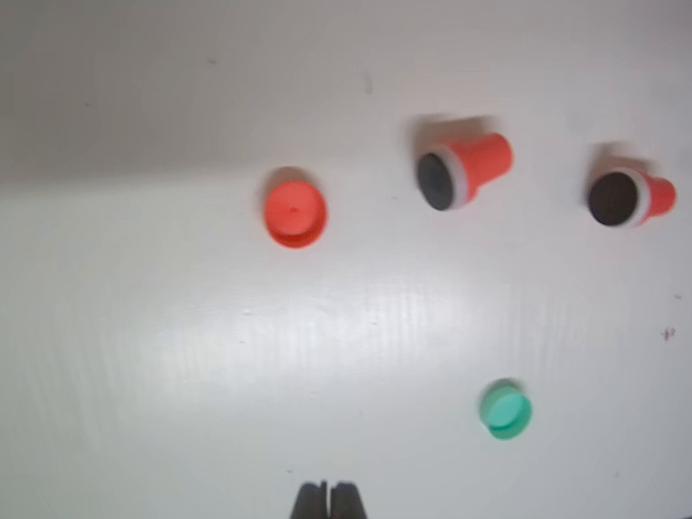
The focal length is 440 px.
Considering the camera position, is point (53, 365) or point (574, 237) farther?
point (574, 237)

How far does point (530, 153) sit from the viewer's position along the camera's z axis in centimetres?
20.4

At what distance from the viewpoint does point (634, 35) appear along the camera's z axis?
7.91 inches

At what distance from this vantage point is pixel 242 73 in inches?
6.52

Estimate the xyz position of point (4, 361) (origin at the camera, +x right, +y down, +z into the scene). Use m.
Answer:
(-0.137, 0.038, 0.172)

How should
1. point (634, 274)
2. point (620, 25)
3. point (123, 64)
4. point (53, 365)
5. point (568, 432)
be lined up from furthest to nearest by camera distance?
point (568, 432)
point (634, 274)
point (620, 25)
point (53, 365)
point (123, 64)

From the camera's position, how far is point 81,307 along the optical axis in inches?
6.85

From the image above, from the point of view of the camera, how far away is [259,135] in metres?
0.173

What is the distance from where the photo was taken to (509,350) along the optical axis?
23.2 centimetres

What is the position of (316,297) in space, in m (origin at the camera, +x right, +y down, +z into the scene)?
(-0.013, 0.016, 0.197)

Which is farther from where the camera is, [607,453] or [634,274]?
[607,453]

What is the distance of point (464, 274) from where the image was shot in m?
0.213

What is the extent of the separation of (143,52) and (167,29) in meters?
0.012

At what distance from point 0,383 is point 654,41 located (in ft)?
1.027

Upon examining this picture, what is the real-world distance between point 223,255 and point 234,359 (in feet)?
0.150

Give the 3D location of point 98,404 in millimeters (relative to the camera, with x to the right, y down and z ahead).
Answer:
(-107, 58, 186)

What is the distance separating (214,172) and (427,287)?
0.107m

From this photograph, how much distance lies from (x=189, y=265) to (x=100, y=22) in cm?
8.7

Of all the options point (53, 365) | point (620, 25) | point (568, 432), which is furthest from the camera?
point (568, 432)

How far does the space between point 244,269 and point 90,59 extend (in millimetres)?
91

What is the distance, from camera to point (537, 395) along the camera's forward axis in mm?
244

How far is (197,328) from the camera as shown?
188 millimetres

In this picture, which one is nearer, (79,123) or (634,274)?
(79,123)
